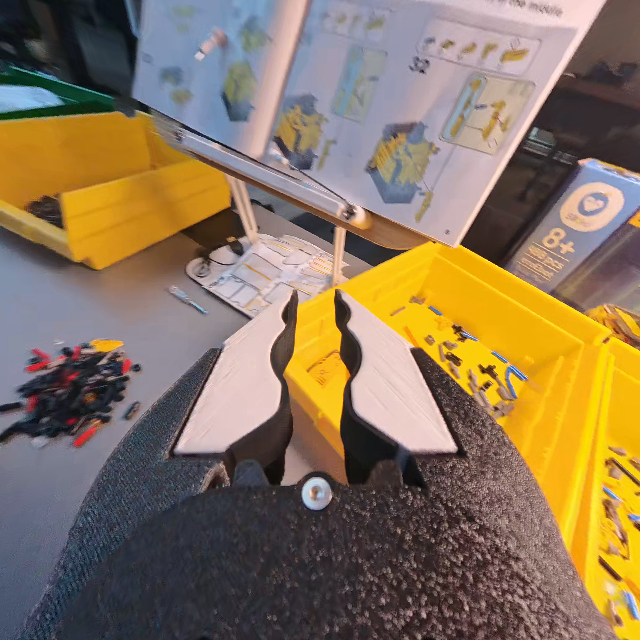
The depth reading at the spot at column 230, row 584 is 4.1 cm.
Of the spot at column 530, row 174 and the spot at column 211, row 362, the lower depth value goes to the spot at column 211, row 362.
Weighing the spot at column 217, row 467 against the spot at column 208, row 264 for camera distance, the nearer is the spot at column 217, row 467.
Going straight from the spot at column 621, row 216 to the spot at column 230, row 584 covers 40.3 cm.
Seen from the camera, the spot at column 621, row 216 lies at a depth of 26.1 cm.
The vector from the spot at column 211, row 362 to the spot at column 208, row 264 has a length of 33.2 cm.
